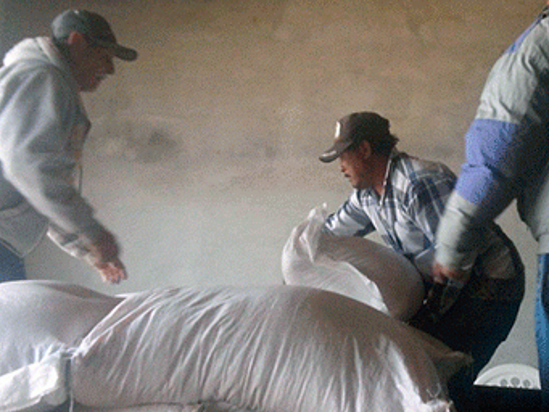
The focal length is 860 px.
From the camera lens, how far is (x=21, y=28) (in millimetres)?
5922

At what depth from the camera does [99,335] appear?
1586 millimetres

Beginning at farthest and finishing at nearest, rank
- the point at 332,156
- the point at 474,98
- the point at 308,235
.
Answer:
the point at 474,98
the point at 332,156
the point at 308,235

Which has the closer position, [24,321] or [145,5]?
[24,321]

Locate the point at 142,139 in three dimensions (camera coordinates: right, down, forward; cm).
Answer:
(-87, -44, 567)

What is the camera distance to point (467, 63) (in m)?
5.28

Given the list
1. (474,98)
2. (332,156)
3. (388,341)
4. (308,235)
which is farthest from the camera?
(474,98)

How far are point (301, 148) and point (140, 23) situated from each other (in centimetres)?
141

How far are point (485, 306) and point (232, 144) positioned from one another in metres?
3.15

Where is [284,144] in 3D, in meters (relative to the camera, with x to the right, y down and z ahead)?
(0.06, -0.39, 5.47)

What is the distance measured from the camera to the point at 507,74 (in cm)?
191

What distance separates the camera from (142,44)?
18.9 feet

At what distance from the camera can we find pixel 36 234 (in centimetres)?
269

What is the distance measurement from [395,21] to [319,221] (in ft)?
10.4

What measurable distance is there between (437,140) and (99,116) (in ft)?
7.29

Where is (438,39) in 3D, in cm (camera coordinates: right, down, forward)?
(102, -103, 534)

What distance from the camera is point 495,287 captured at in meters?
2.63

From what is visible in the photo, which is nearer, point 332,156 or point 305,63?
point 332,156

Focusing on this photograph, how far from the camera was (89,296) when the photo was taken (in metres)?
1.85

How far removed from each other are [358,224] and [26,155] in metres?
1.22

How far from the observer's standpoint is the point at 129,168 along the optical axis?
18.6ft

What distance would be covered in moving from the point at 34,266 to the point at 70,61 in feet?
10.7

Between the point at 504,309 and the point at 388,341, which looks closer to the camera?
the point at 388,341
